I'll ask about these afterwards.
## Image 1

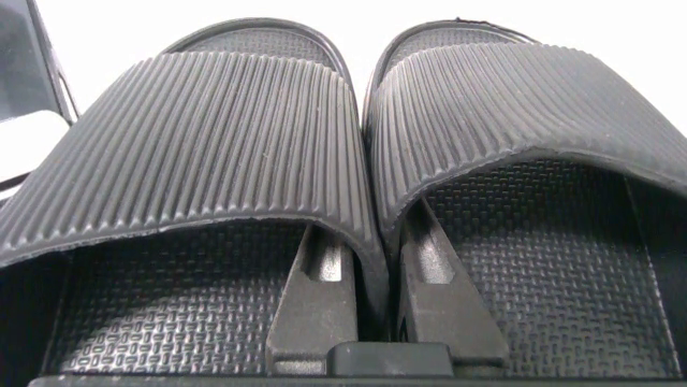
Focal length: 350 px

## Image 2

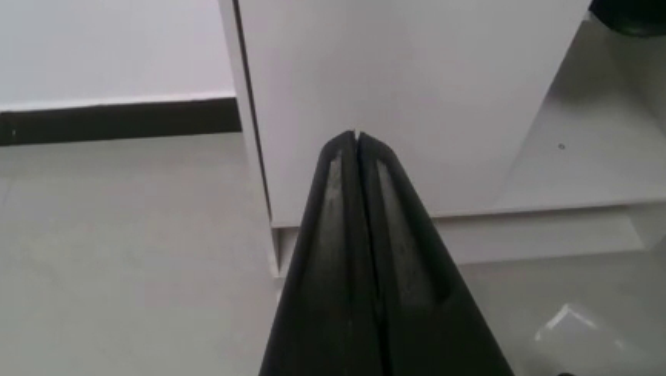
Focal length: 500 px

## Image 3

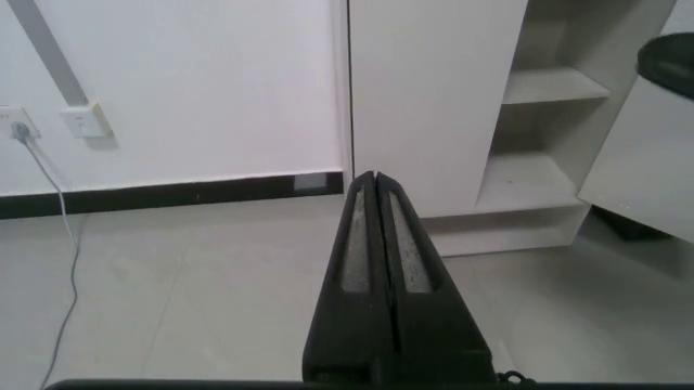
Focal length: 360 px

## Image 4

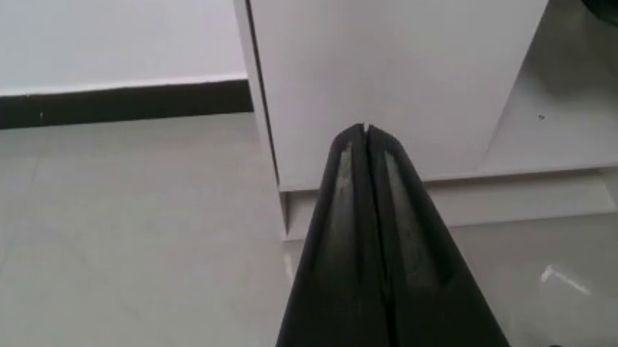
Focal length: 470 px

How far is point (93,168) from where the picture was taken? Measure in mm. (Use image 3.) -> 728 mm.
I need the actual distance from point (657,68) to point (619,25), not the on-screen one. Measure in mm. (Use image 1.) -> 52 mm.
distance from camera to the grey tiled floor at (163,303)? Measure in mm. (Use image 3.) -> 624 mm.
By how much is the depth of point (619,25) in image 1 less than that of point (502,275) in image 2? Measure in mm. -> 251 mm.
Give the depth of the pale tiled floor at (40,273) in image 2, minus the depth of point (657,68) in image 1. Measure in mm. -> 246 mm.
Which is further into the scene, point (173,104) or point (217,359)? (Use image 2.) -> Point (173,104).
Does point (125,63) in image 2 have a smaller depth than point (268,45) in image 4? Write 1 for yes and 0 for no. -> 0
